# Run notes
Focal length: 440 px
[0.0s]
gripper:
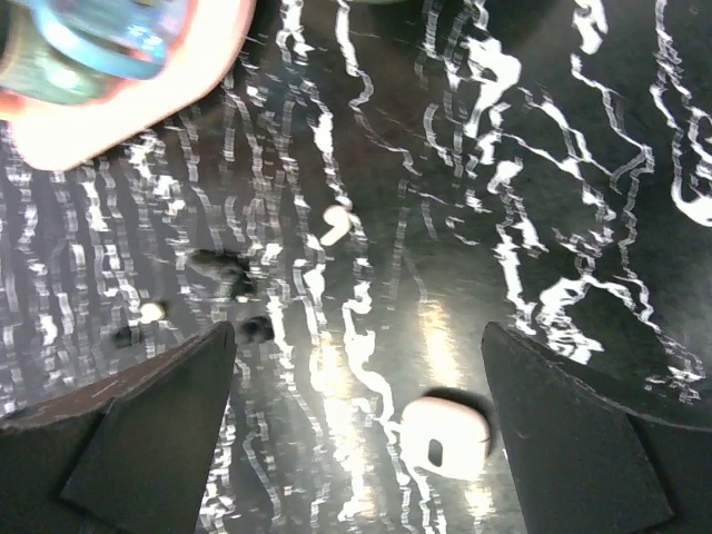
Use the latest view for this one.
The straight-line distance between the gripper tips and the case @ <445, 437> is 0.149 metres.
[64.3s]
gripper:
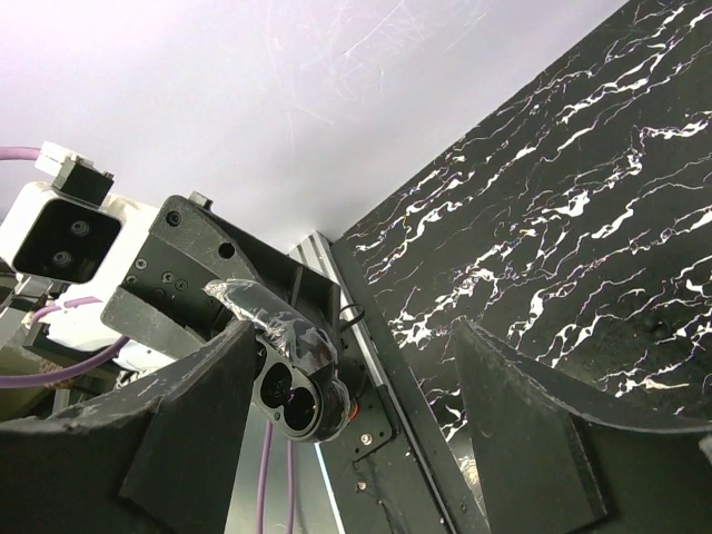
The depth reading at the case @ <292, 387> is 0.154 metres.
